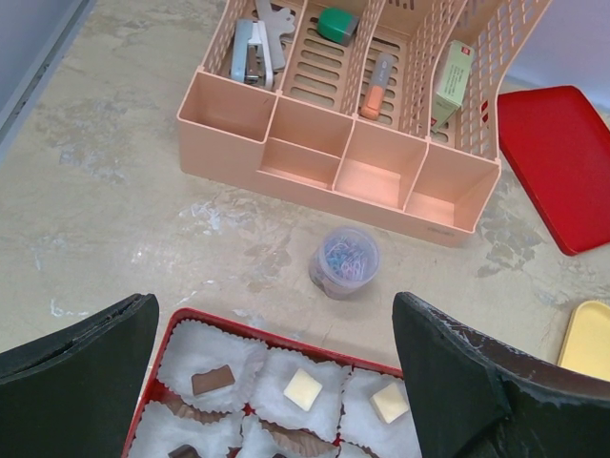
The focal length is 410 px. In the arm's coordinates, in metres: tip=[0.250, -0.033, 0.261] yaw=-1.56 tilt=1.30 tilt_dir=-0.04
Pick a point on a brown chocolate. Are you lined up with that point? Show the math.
Brown chocolate: pixel (216, 379)
Where the gripper would land, going straight down: (232, 380)
Offset right in the image ≈ -0.013 m
Offset up in the image ≈ 0.000 m
Image right, in the arm's axes = (cos(yaw), sin(yaw)) = (cos(-1.56), sin(-1.56)) = (0.011, -1.000)
Image up, in the arm's axes = (-sin(yaw), cos(yaw)) = (1.000, 0.011)
Move = offset right × image right + offset up × image up = -0.013 × (0.011, -1.000) + 0.000 × (1.000, 0.011) = (0.000, 0.013) m
New position = tip + move = (0.250, -0.033) + (0.000, 0.013) = (0.250, -0.020) m
Length of the move = √(0.000² + 0.013²) = 0.013 m
Lined up (within 0.02 m)? 0.013 < 0.02, so yes
